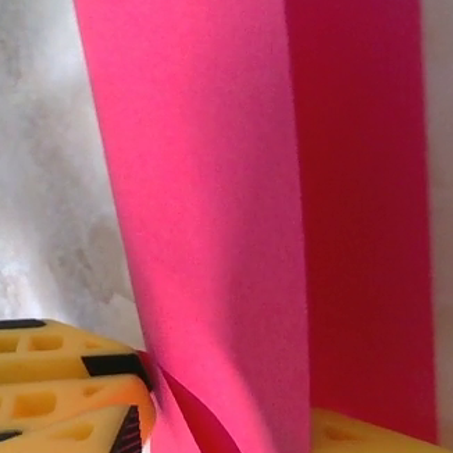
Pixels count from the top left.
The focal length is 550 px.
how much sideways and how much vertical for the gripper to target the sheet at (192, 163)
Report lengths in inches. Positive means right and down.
-0.1, -1.5

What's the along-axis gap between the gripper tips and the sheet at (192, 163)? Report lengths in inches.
1.2

